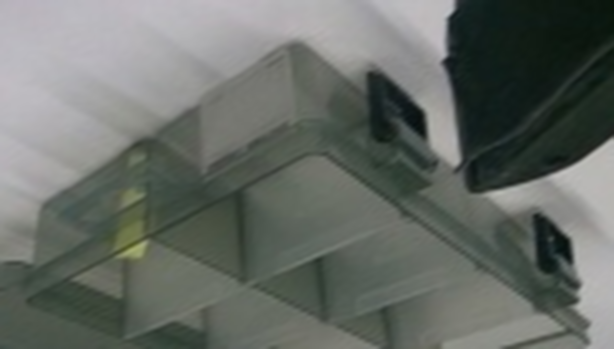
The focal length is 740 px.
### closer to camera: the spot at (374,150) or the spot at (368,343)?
the spot at (374,150)

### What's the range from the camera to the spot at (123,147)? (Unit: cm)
25.1 cm

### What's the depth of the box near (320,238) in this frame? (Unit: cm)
24.3 cm

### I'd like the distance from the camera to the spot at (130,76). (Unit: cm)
22.4 cm

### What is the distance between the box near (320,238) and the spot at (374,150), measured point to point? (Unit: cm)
4.3 cm

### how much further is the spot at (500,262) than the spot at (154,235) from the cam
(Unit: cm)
4.9 cm

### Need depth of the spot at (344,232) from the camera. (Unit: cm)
23.8 cm

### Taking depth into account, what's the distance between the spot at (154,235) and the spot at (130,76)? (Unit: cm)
5.0 cm

